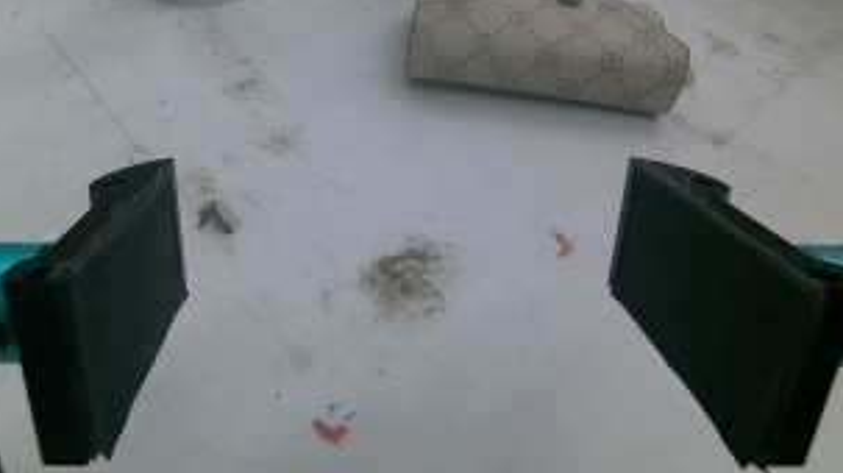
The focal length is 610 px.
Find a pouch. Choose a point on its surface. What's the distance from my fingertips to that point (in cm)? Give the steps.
Where the fingertips would meet: pixel (396, 229), depth ~ 11.4 cm
Pouch: pixel (549, 48), depth ~ 23.5 cm
Ahead = object depth - fingertip depth = 23.5 - 11.4 = 12.1 cm
Right of the fingertips ~ 7.0 cm
Down from the fingertips ~ -6.2 cm
Straight-line distance = sqrt(ahead**2 + right**2 + down**2) = sqrt(12.1**2 + 7.0**2 + (-6.2)**2) = 15.3 cm
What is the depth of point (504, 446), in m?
0.155
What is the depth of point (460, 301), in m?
0.184
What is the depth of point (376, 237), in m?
0.201
